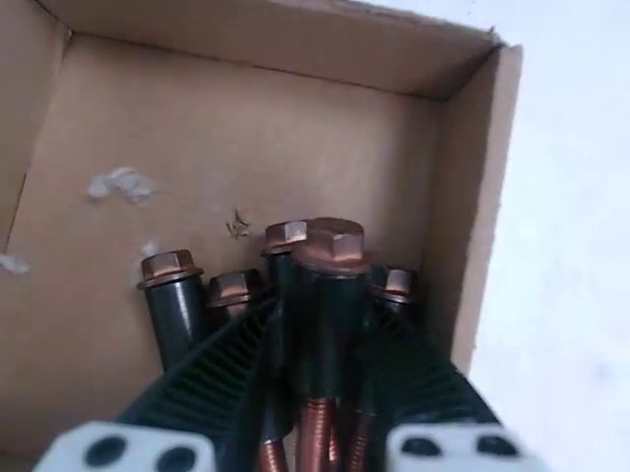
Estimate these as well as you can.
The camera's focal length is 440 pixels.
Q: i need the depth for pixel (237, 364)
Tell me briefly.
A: It's about 0.100 m away.
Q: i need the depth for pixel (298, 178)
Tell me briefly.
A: It's about 0.159 m away.
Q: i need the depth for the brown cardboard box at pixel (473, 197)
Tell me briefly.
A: It's about 0.114 m away.
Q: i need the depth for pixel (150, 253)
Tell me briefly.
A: It's about 0.157 m away.
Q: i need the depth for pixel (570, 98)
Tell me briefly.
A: It's about 0.163 m away.
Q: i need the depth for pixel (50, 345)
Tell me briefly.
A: It's about 0.155 m away.
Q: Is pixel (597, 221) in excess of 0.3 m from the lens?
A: No.
